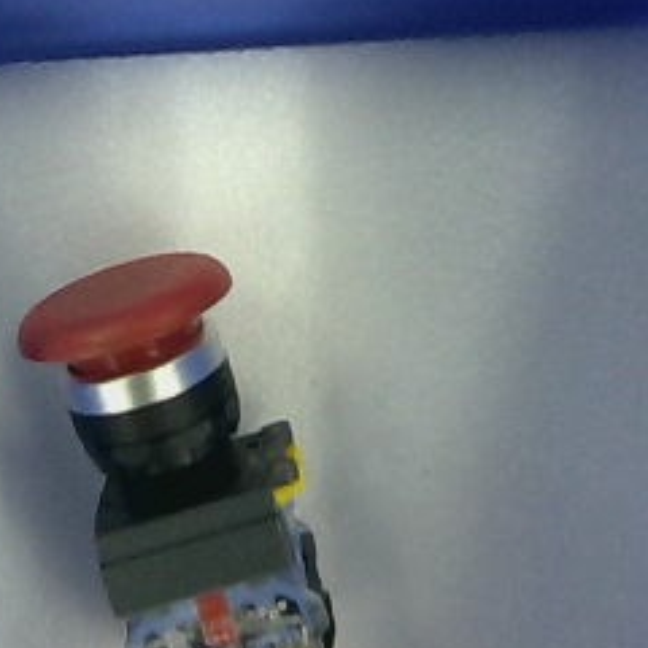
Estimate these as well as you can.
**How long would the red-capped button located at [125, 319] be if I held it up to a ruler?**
0.037 m

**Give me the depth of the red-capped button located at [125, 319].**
0.207 m

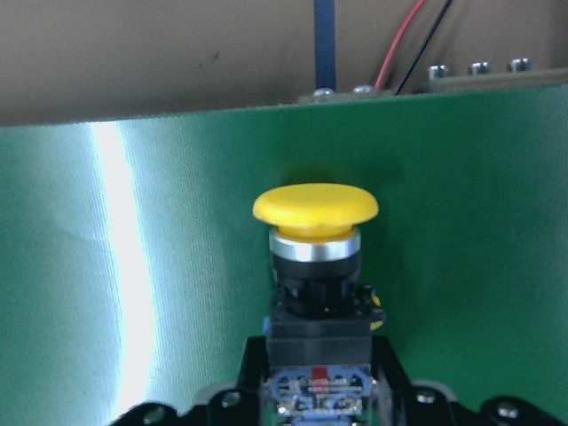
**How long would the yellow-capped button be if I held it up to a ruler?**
0.040 m

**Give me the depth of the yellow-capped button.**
0.127 m

